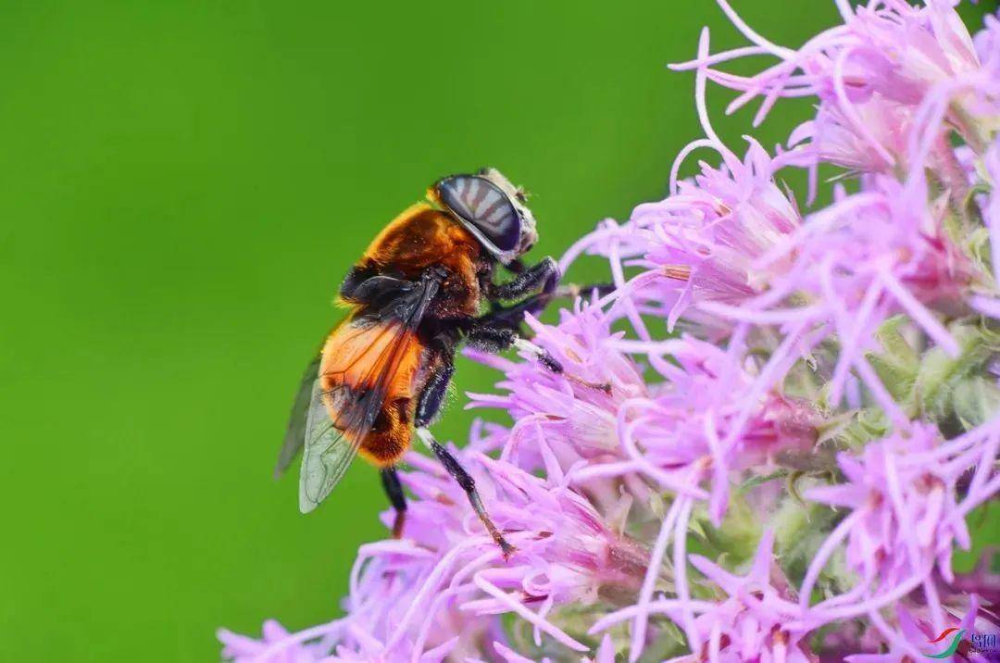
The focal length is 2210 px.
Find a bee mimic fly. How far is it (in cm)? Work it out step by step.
Pixel: (417, 336)
Edges: (309, 510), (510, 183)
Apparent span = √((510 − 309)² + (510 − 183)²) = 384 px
Real span ≈ 1.5 cm
Depth = focal length × real span / apparent span = 2210 × 1.5 / 384 = 8.6 cm
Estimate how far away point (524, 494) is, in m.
0.071
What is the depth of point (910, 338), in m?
0.068
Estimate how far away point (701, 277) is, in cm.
6.9
